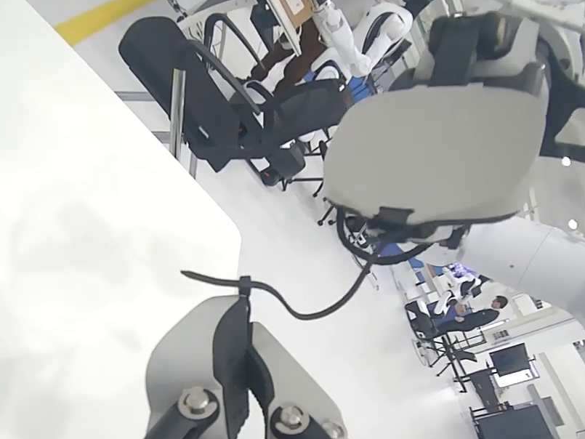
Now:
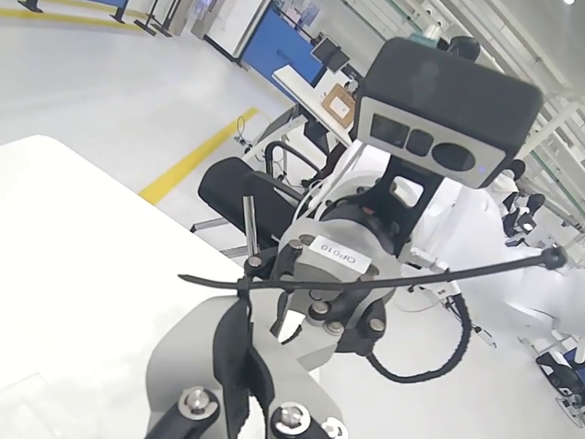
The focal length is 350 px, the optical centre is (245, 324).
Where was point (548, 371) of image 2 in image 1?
[411, 316]
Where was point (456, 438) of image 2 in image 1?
[328, 361]
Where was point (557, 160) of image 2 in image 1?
hidden
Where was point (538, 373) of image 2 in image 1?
[404, 317]
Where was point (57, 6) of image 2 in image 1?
out of view
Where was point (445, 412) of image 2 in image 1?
[324, 338]
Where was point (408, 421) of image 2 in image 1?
[293, 342]
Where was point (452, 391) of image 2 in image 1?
[333, 321]
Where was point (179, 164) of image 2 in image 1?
[96, 11]
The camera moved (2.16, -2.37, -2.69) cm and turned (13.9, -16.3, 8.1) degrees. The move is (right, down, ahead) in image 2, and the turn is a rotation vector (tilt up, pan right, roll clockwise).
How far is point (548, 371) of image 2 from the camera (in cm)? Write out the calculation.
Same point in image 1: (411, 316)
Lens distortion: too large to triangulate
Estimated depth ~ 435.6 cm
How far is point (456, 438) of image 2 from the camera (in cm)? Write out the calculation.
Same point in image 1: (328, 361)
Lens distortion: small
Without the rotation = (328, 361) rotated by (-13.9, 16.3, -8.1) degrees = (465, 439)
Disparity in x = 465 - 456 = 9 px, too small to triangulate
Estimated depth ~ 241.6 cm
